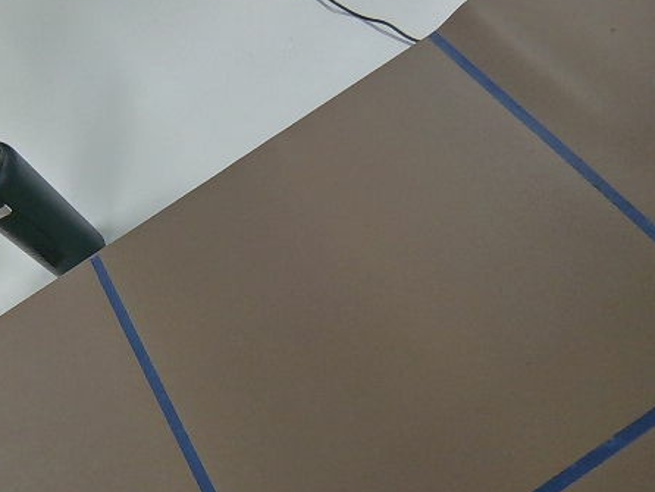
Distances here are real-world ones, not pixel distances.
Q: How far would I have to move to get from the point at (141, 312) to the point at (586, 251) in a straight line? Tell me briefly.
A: I get 385 mm.
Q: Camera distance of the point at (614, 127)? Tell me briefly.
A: 603 mm.
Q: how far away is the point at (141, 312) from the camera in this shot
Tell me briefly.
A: It's 616 mm away.
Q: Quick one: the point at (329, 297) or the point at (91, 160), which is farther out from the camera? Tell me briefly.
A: The point at (91, 160) is further.
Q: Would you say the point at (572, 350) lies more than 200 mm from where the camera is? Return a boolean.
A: true
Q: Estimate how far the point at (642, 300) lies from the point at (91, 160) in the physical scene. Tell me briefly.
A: They're about 650 mm apart.
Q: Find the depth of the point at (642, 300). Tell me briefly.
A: Looks like 527 mm.
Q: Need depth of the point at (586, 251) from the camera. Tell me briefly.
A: 555 mm.
